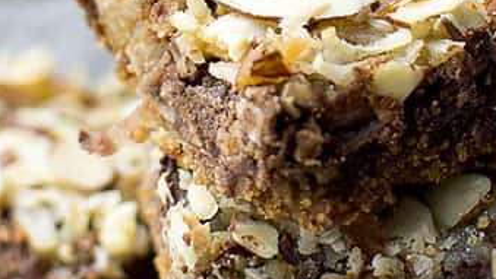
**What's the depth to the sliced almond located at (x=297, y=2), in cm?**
31.8cm

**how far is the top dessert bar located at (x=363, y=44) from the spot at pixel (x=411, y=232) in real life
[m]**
0.022m

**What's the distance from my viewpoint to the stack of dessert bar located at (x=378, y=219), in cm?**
31.6cm

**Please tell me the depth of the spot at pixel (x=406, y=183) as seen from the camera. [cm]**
31.7cm

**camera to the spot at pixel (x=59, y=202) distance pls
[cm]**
35.7cm

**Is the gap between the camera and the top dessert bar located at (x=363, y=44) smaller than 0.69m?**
yes

